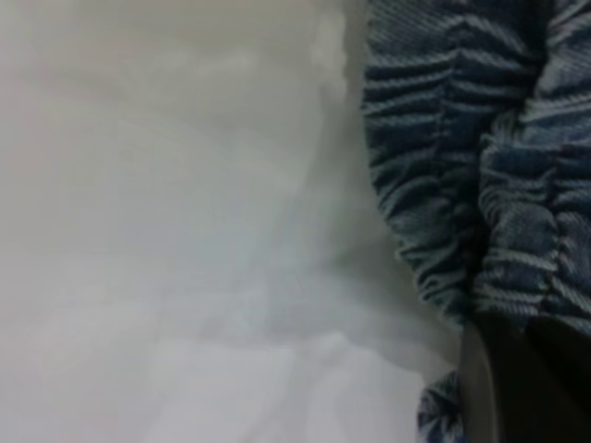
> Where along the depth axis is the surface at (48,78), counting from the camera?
4.4 in
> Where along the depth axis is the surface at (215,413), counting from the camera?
6.4 in
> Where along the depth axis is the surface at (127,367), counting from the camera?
5.8 in
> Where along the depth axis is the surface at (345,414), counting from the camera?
6.9 in
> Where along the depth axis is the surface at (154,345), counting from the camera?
5.8 in
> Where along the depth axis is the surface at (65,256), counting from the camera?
5.1 in
